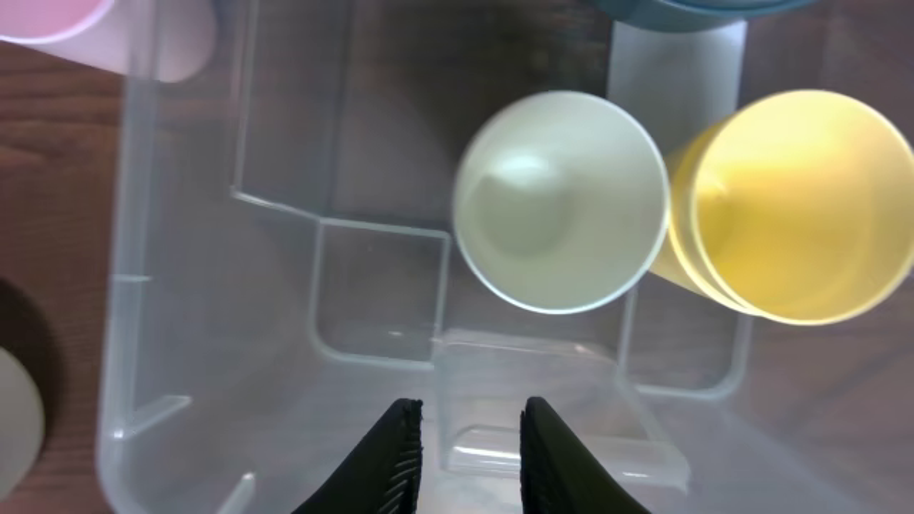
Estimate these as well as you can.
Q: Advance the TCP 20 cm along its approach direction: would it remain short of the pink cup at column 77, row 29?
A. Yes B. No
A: B
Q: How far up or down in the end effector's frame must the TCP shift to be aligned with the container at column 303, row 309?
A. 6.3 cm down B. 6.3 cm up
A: A
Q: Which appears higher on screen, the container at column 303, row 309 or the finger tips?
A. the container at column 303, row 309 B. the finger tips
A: A
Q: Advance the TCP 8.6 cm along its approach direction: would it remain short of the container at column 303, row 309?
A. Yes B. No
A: A
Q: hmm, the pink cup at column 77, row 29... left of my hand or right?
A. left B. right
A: A
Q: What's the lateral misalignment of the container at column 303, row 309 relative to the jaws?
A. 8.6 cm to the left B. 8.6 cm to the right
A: A
